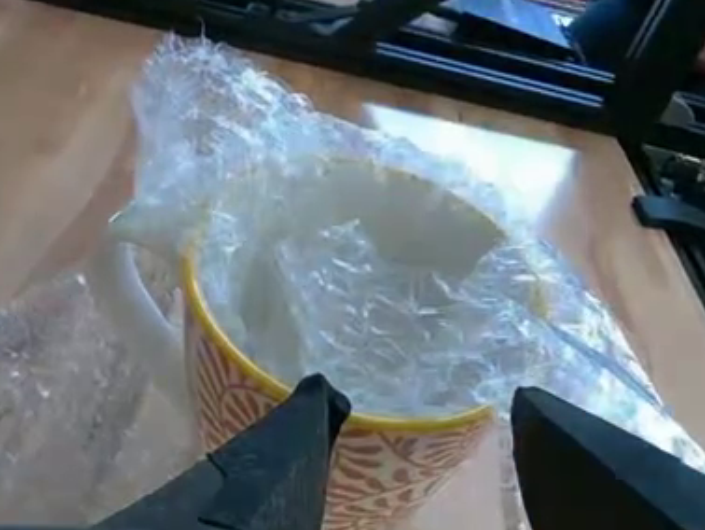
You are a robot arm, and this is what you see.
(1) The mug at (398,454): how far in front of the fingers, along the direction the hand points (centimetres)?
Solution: 2.1 centimetres
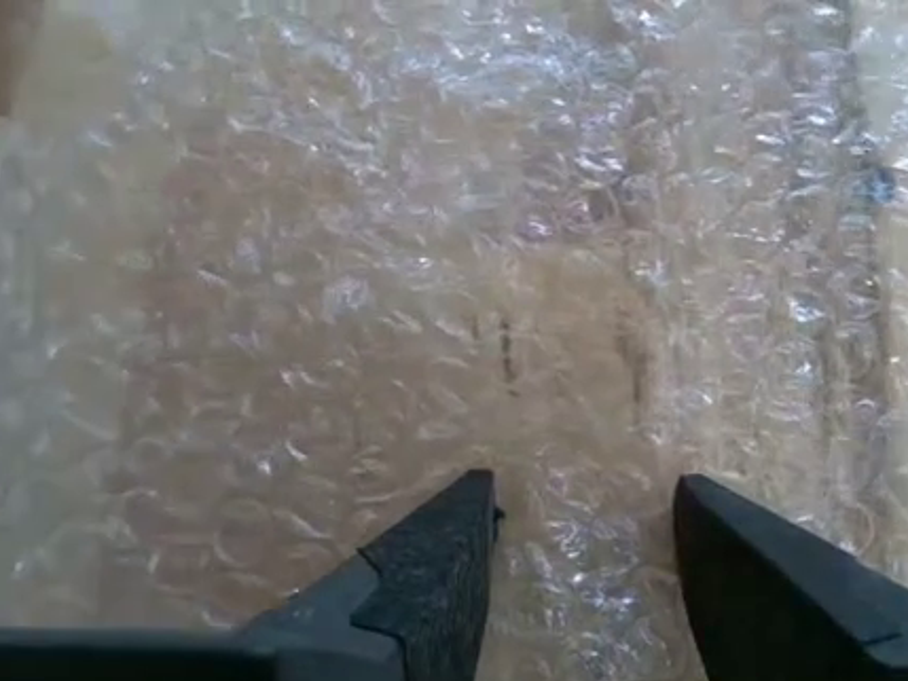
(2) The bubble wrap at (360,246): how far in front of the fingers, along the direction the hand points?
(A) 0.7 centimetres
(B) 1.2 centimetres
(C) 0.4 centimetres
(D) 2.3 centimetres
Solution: D
